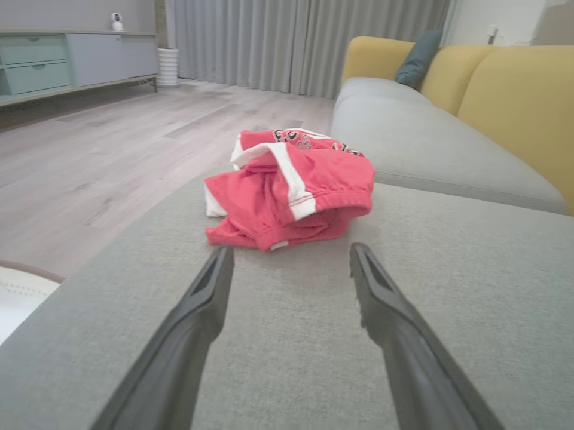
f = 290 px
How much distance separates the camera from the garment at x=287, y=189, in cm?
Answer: 26.1 cm
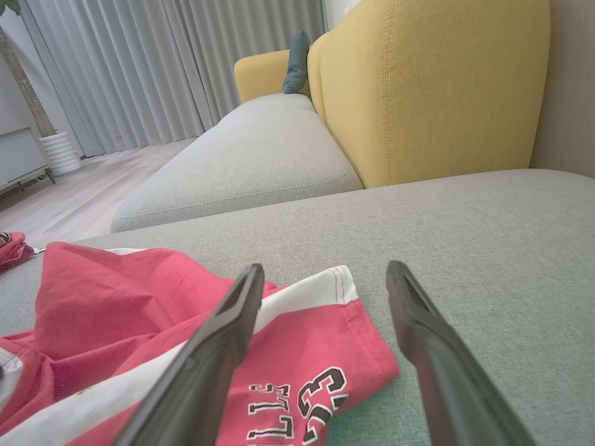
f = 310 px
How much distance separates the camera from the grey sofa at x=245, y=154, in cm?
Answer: 81.4 cm
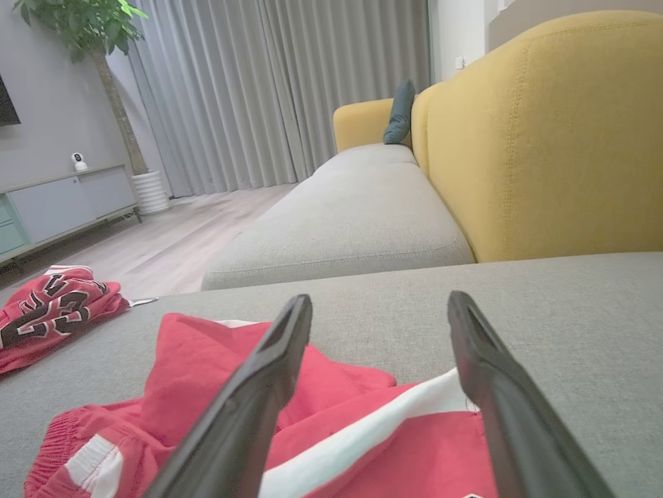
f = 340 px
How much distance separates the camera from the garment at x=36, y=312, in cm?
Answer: 41.2 cm
